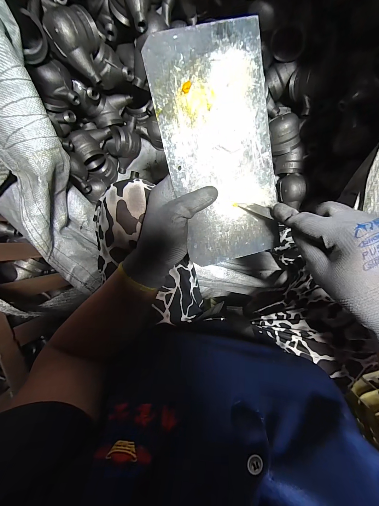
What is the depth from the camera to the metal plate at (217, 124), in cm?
24.2
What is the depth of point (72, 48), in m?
0.429
